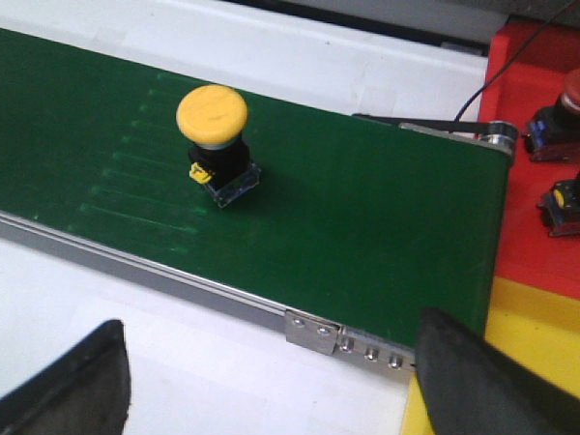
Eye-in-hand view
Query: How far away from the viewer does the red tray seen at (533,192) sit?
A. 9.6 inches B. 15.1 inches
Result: B.
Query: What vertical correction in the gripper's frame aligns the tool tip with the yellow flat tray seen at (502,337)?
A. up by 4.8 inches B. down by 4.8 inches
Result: B.
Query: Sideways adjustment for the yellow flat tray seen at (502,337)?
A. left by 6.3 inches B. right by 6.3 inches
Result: B.
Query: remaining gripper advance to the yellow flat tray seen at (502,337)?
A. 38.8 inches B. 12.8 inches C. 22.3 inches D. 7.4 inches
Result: D.
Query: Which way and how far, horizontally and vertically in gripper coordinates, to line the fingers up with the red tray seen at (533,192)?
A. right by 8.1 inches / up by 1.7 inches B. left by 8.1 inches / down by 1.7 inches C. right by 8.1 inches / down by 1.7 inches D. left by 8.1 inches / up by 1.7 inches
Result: C.
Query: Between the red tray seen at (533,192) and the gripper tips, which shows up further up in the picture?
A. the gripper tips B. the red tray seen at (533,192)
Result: B.
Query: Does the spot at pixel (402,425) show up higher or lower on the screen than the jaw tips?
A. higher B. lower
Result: B.
